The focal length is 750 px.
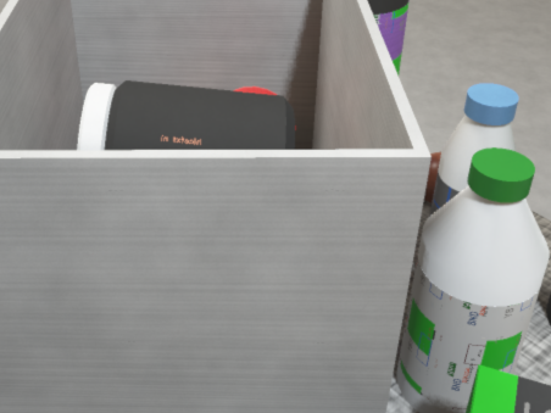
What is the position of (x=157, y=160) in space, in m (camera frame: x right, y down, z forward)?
(-0.045, -0.018, 0.285)

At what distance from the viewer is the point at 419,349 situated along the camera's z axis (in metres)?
0.45

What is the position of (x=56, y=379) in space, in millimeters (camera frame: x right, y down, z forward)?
(-105, 83, 359)

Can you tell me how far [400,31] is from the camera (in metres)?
0.59

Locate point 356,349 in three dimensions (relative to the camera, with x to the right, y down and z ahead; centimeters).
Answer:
(3.6, 6.5, 35.4)

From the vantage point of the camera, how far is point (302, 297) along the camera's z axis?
33.3 centimetres

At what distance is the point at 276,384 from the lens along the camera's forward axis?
0.37m

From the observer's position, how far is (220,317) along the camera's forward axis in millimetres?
338

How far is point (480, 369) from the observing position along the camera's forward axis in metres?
0.38

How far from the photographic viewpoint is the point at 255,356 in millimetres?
354

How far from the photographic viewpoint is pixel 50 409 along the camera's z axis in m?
0.37

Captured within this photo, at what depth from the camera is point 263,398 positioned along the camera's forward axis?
373mm
